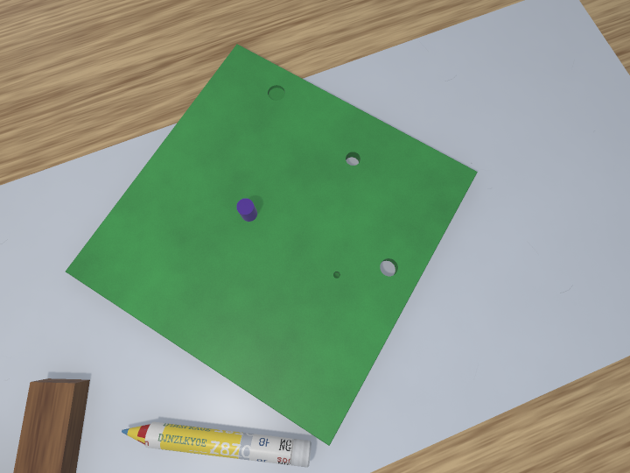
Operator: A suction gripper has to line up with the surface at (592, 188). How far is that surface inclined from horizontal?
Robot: 0°
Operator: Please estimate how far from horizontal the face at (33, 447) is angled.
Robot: 0°
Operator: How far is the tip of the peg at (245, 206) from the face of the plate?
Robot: 2 cm
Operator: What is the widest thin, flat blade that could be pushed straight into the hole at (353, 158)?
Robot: 1 cm
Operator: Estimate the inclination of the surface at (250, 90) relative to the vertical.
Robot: 90°
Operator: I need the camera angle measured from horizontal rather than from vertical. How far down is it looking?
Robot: 77°
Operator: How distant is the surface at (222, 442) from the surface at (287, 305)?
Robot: 9 cm
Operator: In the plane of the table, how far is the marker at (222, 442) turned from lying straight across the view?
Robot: 6°
